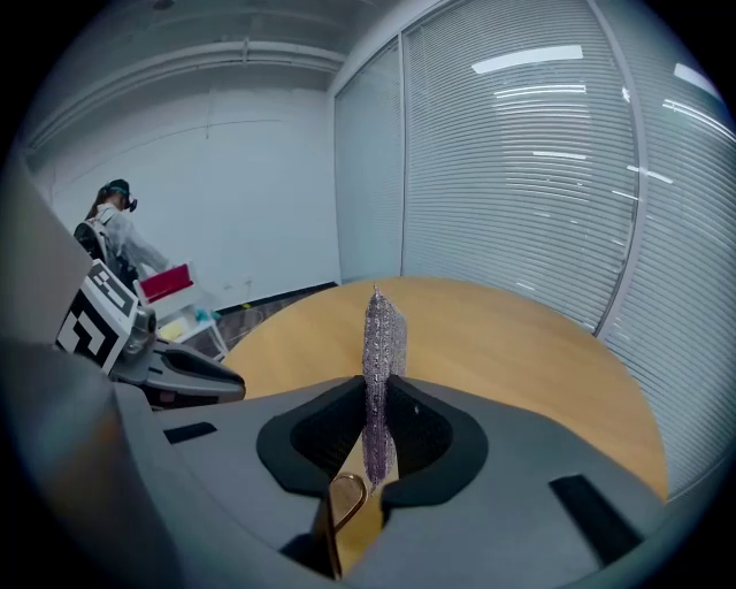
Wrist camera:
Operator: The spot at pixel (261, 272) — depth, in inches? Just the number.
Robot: 67.7
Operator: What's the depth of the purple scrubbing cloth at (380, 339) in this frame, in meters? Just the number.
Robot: 0.102
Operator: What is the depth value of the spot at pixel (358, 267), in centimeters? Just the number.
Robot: 163.6
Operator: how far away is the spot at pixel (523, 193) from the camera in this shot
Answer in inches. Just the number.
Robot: 17.6
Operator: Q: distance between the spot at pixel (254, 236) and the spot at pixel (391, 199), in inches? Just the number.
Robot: 57.4
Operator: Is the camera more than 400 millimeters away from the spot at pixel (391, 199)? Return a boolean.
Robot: true
